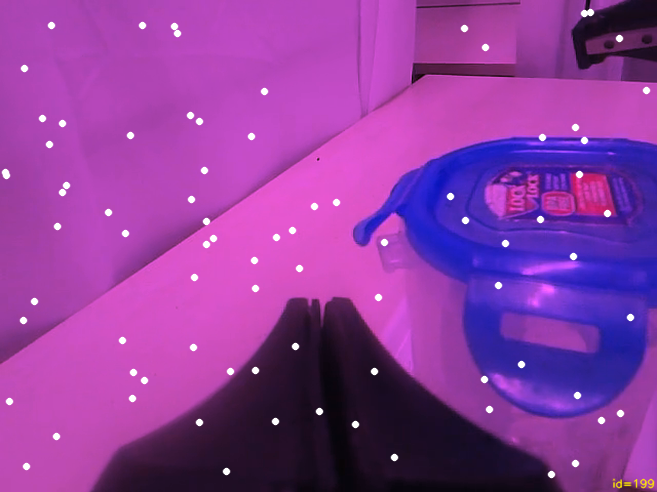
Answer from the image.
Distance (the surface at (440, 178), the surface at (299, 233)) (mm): 340
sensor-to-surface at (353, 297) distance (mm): 393
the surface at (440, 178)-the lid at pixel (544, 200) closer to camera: lid at pixel (544, 200)
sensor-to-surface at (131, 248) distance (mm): 467
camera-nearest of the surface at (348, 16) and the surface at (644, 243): surface at (644, 243)
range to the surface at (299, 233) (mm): 493
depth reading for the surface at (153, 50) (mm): 453
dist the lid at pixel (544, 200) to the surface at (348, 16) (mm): 646
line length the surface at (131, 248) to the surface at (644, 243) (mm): 432
